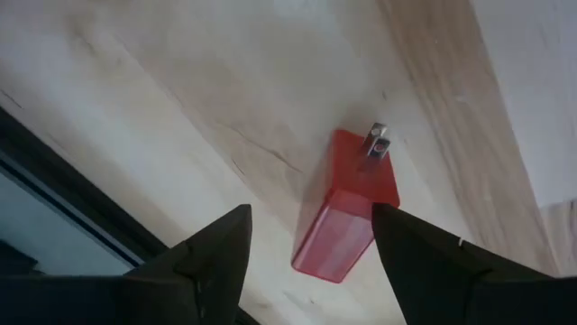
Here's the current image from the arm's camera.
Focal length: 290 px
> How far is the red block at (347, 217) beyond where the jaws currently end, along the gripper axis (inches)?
0.3
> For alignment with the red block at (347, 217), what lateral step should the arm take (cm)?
1.3 right
